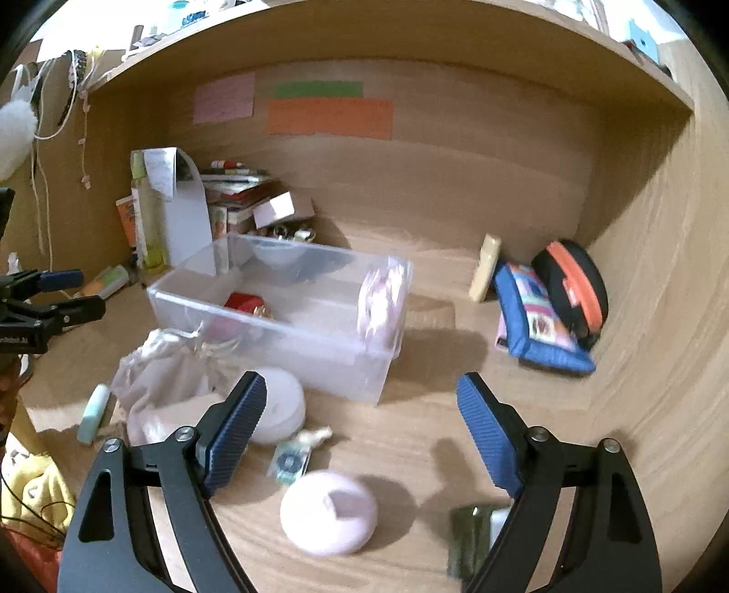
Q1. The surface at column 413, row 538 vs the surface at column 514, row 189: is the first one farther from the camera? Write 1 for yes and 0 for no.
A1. 0

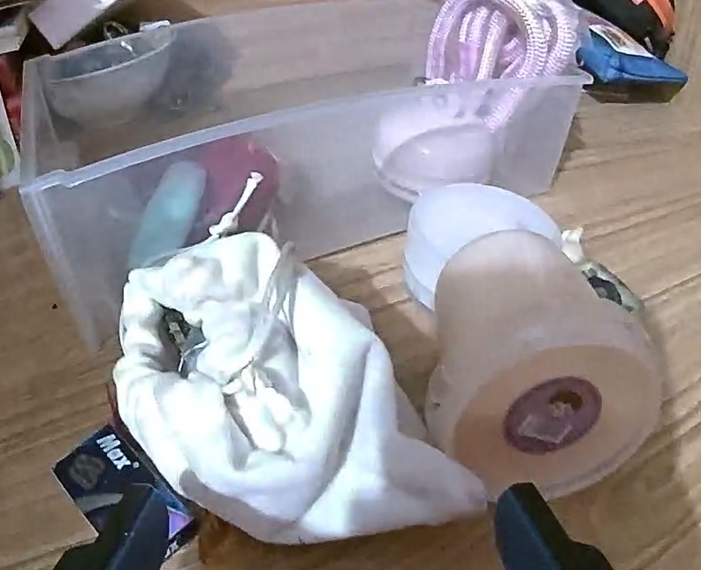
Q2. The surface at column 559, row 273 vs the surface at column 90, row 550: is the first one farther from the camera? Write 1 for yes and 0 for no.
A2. 1

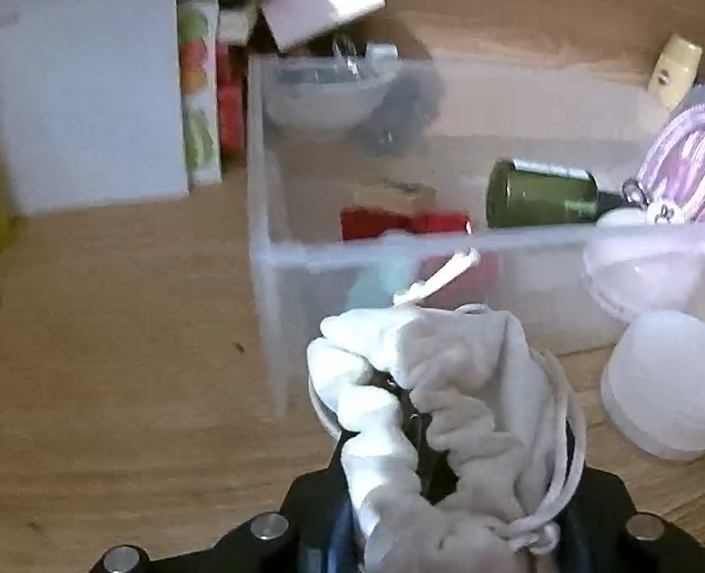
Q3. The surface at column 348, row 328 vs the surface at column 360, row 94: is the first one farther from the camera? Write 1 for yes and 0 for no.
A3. 0

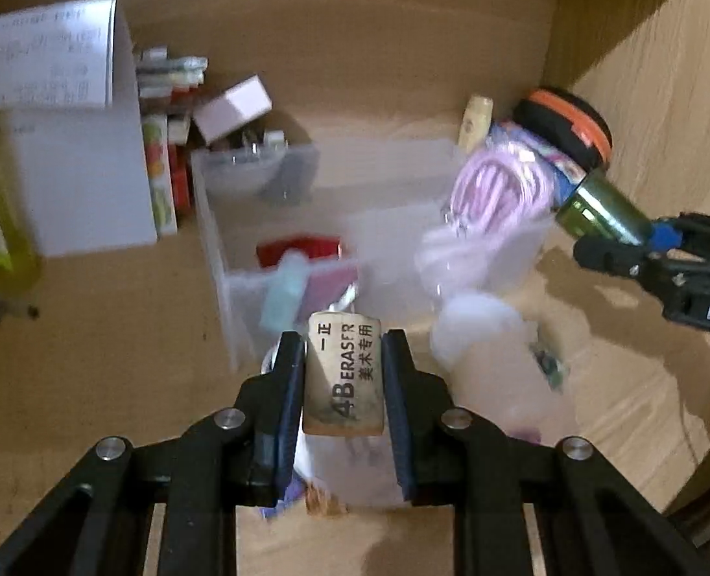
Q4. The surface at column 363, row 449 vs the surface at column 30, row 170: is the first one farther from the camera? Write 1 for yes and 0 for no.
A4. 0

